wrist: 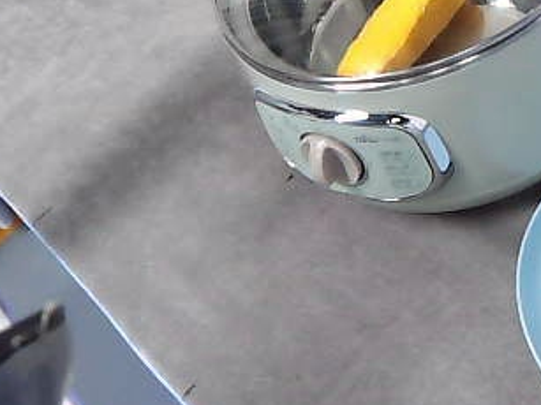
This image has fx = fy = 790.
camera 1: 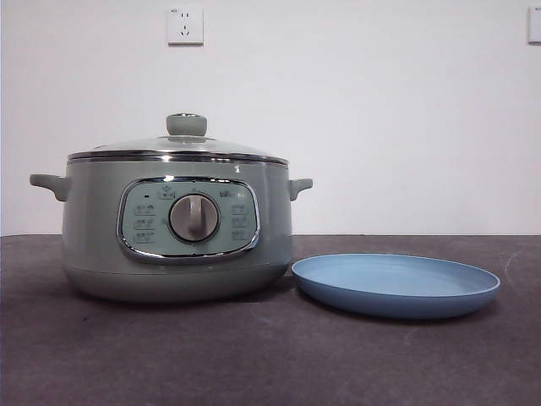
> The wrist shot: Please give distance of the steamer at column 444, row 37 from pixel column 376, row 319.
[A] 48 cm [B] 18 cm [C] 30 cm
B
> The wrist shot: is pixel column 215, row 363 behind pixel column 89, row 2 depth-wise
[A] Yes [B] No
B
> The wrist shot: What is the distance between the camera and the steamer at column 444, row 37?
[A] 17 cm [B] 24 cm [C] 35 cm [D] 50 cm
D
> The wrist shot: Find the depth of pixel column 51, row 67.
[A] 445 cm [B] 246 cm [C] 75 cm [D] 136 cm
C
